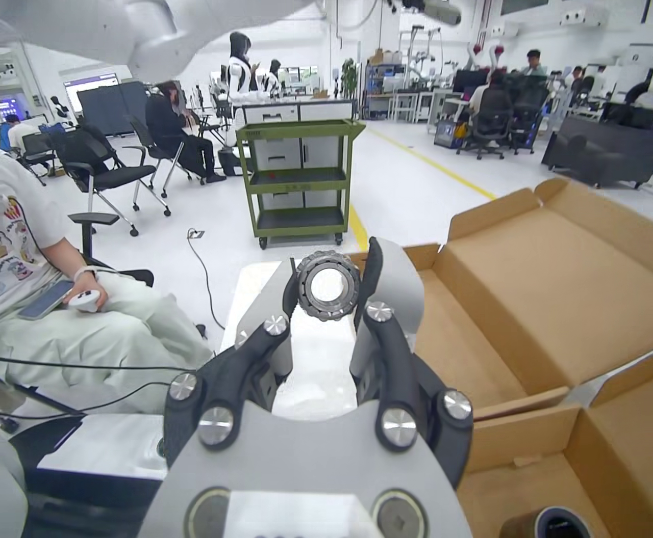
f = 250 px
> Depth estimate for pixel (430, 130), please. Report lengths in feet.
14.9 feet
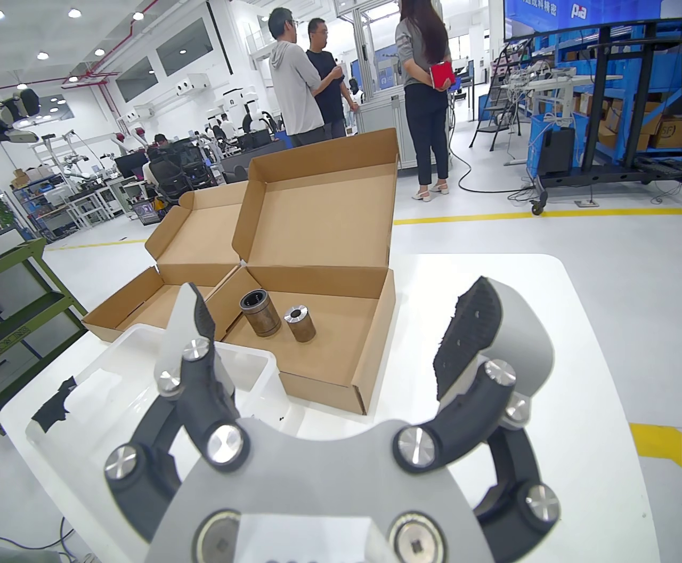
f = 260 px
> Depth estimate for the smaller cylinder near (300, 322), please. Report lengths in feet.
1.3 feet
